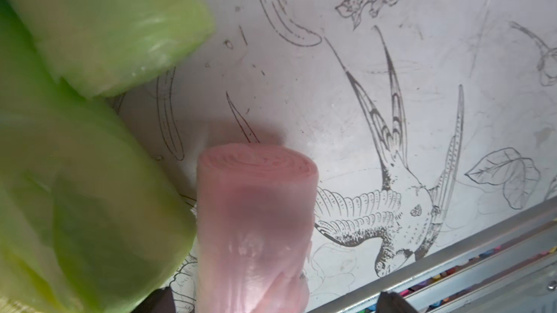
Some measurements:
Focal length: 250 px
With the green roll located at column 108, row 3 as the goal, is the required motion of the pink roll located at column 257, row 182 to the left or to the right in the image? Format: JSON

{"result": "left"}

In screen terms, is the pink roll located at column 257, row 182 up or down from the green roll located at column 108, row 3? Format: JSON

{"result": "down"}

